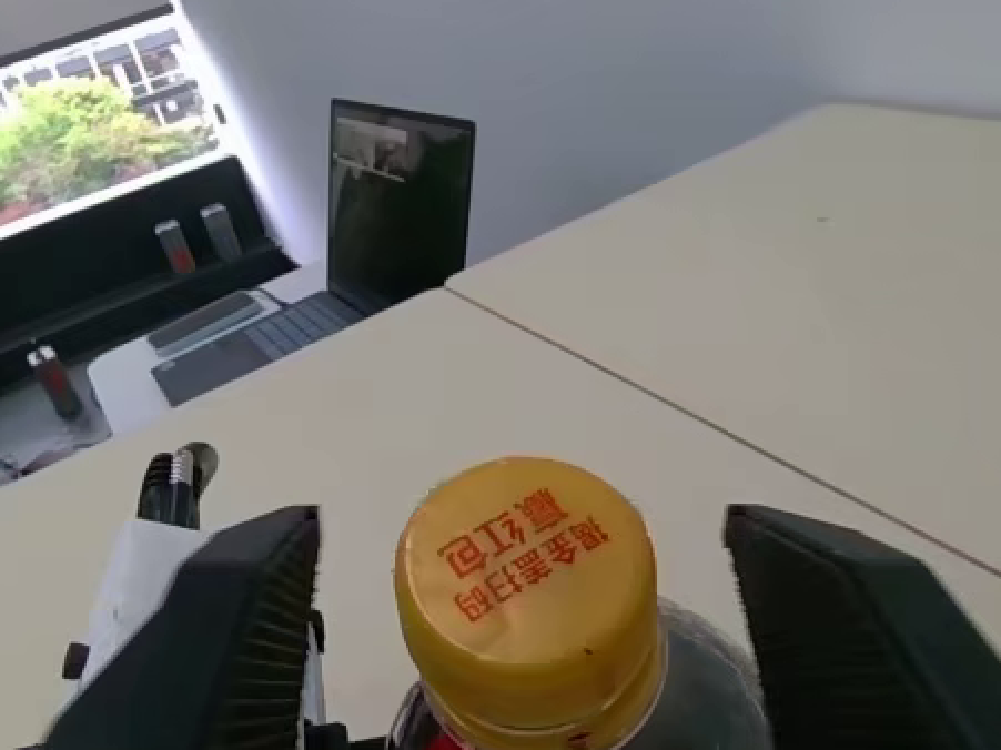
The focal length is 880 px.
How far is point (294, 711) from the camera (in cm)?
9.3
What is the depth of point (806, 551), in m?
0.085
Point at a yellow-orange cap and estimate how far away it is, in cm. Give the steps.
Pixel: (524, 560)
Opposite edges: (403, 623), (655, 600)
Apparent span = sqrt((655 - 403)^2 + (623 - 600)^2) = 253 px
Physical span: about 2.6 cm
Distance = focal length * physical span / apparent span = 880 * 2.6 / 253 = 9.0 cm
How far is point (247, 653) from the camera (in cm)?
7.7
